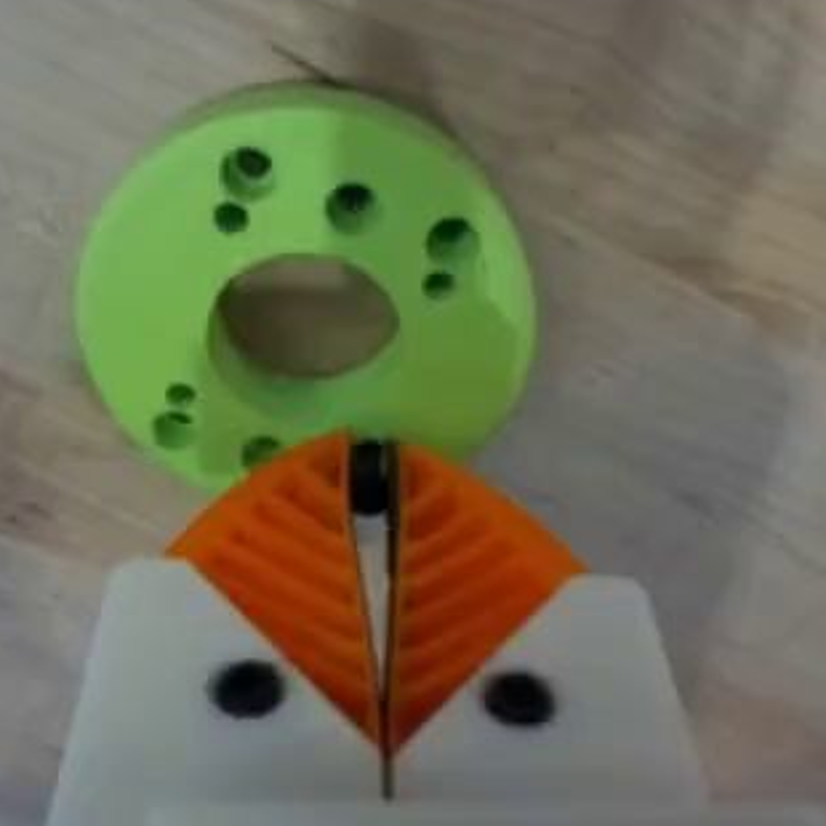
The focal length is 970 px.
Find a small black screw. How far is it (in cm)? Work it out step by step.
Position in the image: (246, 683)
Edges: (209, 690), (283, 690)
Apparent span = 283 − 209 = 74 px
Real span ≈ 1.1 cm
Depth = focal length × real span / apparent span = 970 × 1.1 / 74 = 14.4 cm
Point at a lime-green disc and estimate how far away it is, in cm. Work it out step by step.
Position in the image: (299, 171)
Edges: (77, 309), (521, 251)
Apparent span = √((521 − 77)² + (309 − 251)²) = 448 px
Real span ≈ 8.5 cm
Depth = focal length × real span / apparent span = 970 × 8.5 / 448 = 18.4 cm
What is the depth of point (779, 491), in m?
0.237
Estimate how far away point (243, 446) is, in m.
0.204
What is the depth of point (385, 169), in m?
0.171
